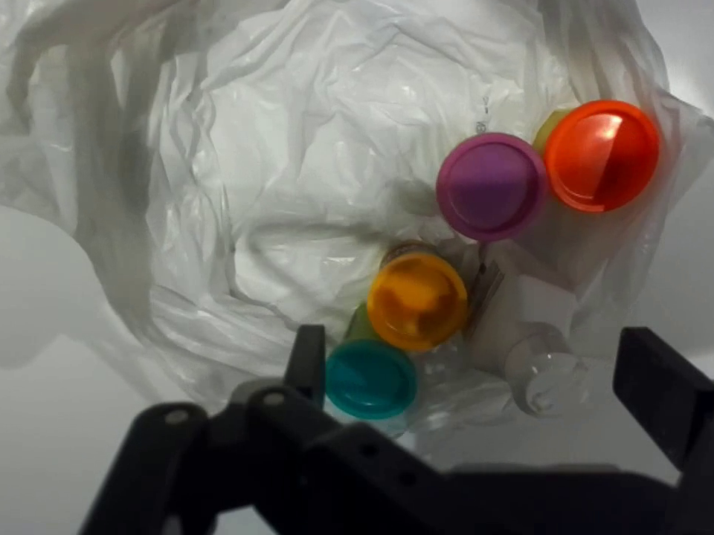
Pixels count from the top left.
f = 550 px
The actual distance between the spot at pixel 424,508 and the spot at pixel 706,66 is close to 30.0cm.
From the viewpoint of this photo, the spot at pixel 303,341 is 14.3cm away.
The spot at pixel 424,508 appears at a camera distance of 7.7cm.
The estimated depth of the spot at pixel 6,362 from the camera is 36.0cm.
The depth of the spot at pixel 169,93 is 27.0cm.
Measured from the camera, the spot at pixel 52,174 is 22.7cm away.
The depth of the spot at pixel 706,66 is 28.0cm.
